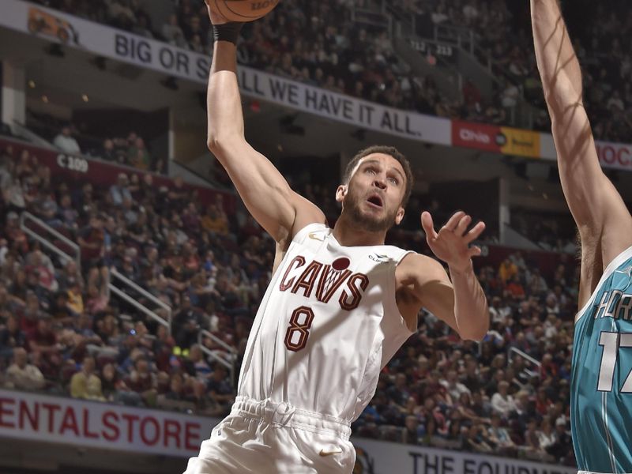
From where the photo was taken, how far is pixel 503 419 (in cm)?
1399

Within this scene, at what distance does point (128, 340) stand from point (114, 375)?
27.1 inches

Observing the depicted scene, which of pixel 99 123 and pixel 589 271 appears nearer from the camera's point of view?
pixel 589 271

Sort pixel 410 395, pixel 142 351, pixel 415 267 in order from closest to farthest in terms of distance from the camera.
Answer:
1. pixel 415 267
2. pixel 142 351
3. pixel 410 395

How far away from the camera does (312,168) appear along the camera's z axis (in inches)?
763

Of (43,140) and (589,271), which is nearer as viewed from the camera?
(589,271)

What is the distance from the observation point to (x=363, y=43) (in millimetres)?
19344

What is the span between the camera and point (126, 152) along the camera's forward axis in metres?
15.6

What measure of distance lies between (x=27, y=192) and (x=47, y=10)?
332cm

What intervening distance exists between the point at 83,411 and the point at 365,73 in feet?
33.1

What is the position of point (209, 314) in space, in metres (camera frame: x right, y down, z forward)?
(-1.41, 1.02, 13.09)

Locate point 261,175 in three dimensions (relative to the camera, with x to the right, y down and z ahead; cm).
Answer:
(-23, -26, 419)

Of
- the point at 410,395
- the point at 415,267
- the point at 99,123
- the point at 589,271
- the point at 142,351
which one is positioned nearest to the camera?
the point at 589,271

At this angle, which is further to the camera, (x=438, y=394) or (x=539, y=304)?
(x=539, y=304)

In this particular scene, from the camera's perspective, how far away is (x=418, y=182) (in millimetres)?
21047

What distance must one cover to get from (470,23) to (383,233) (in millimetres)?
18217

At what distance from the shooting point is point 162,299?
12.8 meters

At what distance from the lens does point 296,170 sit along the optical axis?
1933 cm

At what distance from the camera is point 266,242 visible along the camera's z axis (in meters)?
15.9

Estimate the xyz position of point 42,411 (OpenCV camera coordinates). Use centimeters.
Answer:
(-284, 182, 1029)

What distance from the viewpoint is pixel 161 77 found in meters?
16.8

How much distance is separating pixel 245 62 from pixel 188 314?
5.62 metres

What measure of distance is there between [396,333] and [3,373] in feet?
23.7
